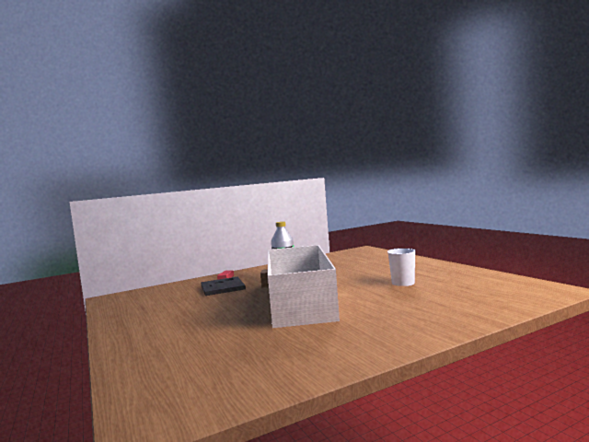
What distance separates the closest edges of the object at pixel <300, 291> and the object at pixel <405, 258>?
18 centimeters
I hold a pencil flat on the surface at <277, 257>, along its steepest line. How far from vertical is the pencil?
0°
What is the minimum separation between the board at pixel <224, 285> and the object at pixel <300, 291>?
8 centimeters
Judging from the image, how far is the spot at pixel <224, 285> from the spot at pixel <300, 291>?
40 centimeters
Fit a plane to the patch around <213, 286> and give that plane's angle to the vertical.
88°
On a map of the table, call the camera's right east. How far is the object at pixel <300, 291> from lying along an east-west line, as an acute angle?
87°
